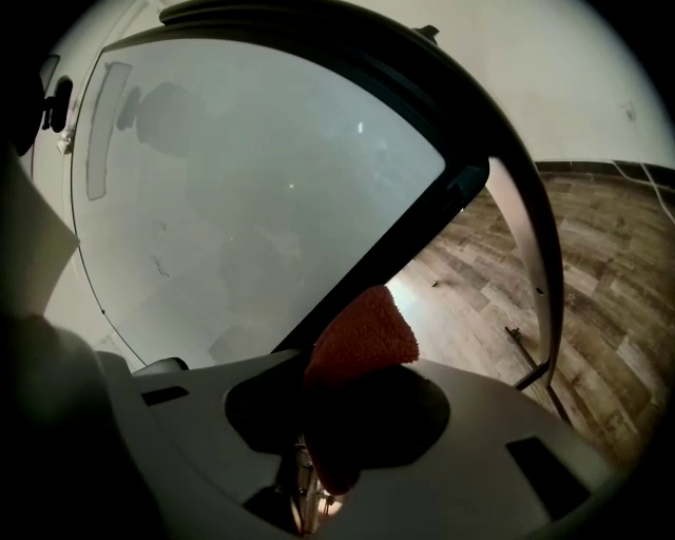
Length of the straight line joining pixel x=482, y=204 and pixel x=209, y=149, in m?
Approximately 1.910 metres
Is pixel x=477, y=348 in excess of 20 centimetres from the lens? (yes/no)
Yes
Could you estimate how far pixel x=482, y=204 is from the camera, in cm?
Approximately 116.4 centimetres
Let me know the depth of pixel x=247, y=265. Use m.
Approximately 0.100 metres
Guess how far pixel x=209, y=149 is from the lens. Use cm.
Approximately 6.6 centimetres
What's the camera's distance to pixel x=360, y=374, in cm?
Approximately 7.0 centimetres
